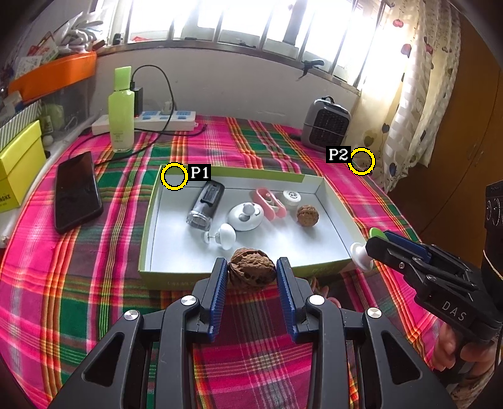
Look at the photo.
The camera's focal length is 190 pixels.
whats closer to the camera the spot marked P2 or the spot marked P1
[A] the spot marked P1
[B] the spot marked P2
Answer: A
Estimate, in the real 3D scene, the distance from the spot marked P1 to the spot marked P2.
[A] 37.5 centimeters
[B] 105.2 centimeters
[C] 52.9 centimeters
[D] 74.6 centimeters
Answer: D
